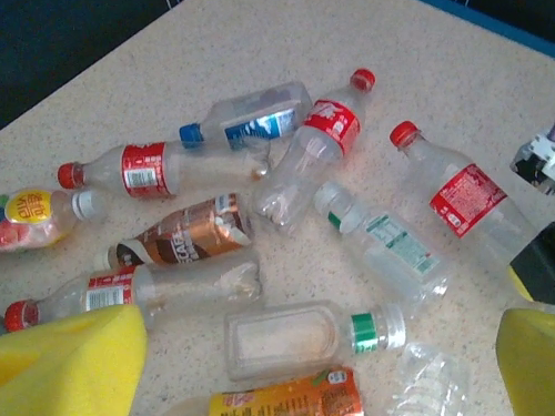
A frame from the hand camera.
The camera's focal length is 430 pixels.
Query: If this photo were mirrored horizontally, on which side of the red cap at (400, 135) would the gripper appear, right or left?
Result: right
Query: If I drag the red cap at (400, 135) straight away from the blue-capped bottle at (272, 113), which way does it move in the image, right or left?
Result: right
